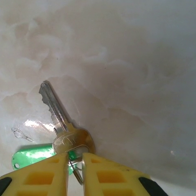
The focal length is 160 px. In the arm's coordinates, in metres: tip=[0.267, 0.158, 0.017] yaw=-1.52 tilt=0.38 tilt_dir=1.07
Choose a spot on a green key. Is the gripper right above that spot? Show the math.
Green key: pixel (58, 118)
Spot straight below the gripper: (78, 155)
Offset right in the image ≈ -0.014 m
Offset up in the image ≈ 0.021 m
Image right, in the arm's axes = (cos(yaw), sin(yaw)) = (cos(-1.52), sin(-1.52)) = (0.051, -0.999)
Image up, in the arm's axes = (-sin(yaw), cos(yaw)) = (0.999, 0.051)
Move = offset right × image right + offset up × image up = -0.014 × (0.051, -0.999) + 0.021 × (0.999, 0.051) = (0.020, 0.015) m
Goal = tip + move = (0.267, 0.158) + (0.020, 0.015) = (0.287, 0.173) m
Length of the move = √(0.020² + 0.015²) = 0.025 m
Lined up (within 0.02 m)? 0.025 ≥ 0.02, so no
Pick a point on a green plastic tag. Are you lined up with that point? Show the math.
Green plastic tag: pixel (31, 158)
Spot straight below the gripper: (78, 155)
Offset right in the image ≈ -0.035 m
Offset up in the image ≈ -0.010 m
Image right, in the arm's axes = (cos(yaw), sin(yaw)) = (cos(-1.52), sin(-1.52)) = (0.051, -0.999)
Image up, in the arm's axes = (-sin(yaw), cos(yaw)) = (0.999, 0.051)
Move = offset right × image right + offset up × image up = -0.035 × (0.051, -0.999) + (-0.010) × (0.999, 0.051) = (-0.012, 0.034) m
Goal = tip + move = (0.267, 0.158) + (-0.012, 0.034) = (0.255, 0.192) m
Length of the move = √((-0.012)² + 0.034²) = 0.036 m
Lined up (within 0.02 m)? 0.036 ≥ 0.02, so no
